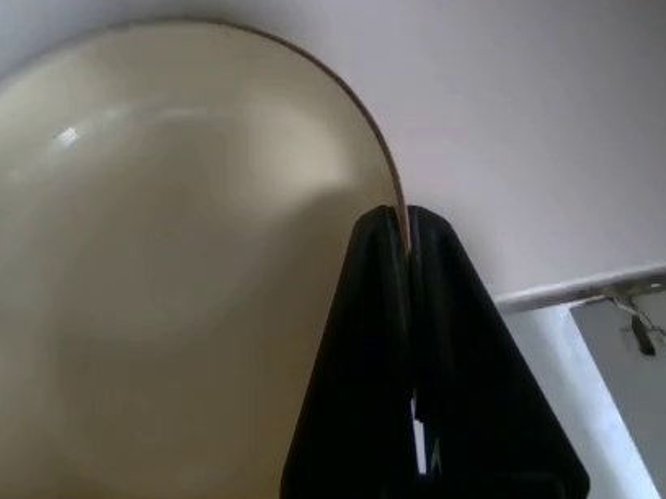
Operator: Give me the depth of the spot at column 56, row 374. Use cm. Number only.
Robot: 15.2
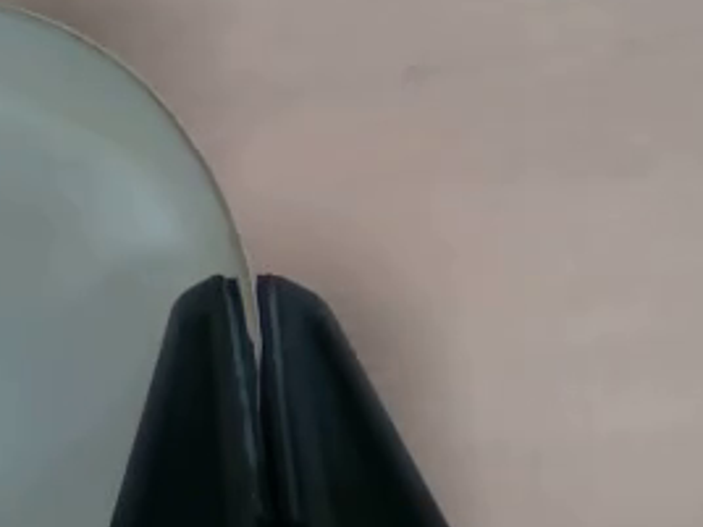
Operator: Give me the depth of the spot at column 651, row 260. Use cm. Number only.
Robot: 17.2
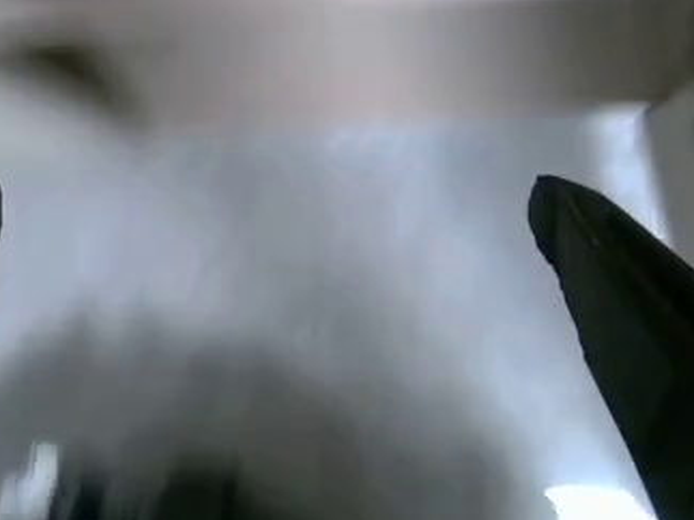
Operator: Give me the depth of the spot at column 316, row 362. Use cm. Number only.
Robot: 66.1
